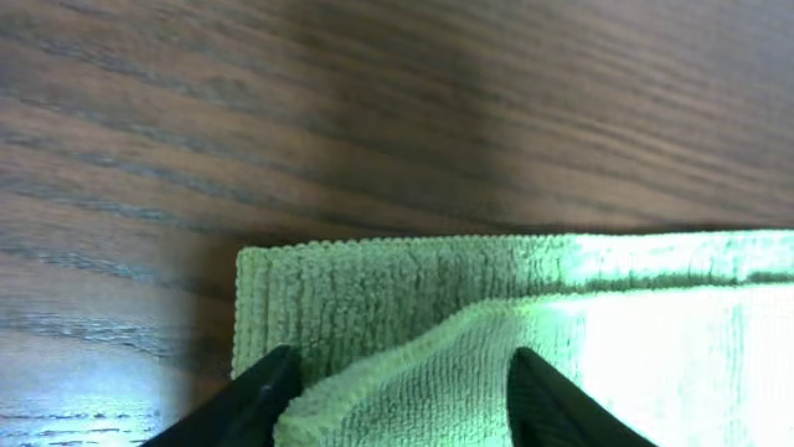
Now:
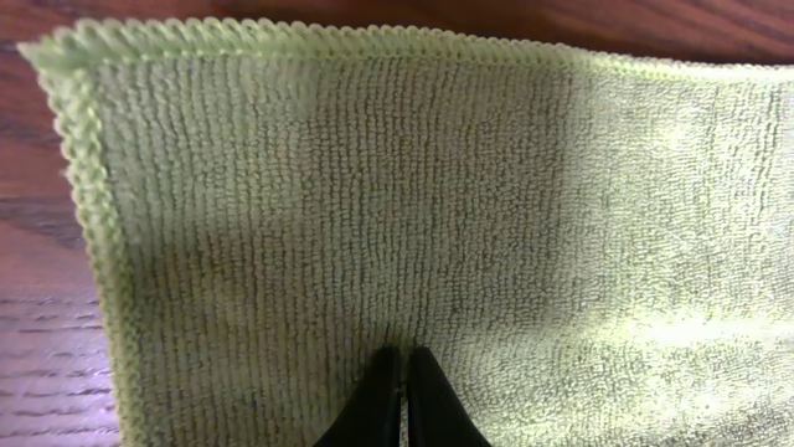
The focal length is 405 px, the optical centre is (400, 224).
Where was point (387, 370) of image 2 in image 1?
on the gripper
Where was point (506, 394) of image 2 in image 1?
out of view
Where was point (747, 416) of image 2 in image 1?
out of view
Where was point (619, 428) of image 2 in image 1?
out of view
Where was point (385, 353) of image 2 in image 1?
on the gripper
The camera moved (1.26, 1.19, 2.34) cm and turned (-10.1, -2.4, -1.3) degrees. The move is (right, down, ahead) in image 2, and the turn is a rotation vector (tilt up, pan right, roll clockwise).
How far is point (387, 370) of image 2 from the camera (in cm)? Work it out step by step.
Match in image 1: it moves with the camera, so can't triangulate
Estimated depth ≈ 8.0 cm
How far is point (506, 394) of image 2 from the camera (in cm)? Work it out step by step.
Match in image 1: out of view, so can't triangulate
Estimated depth ≈ 10.8 cm
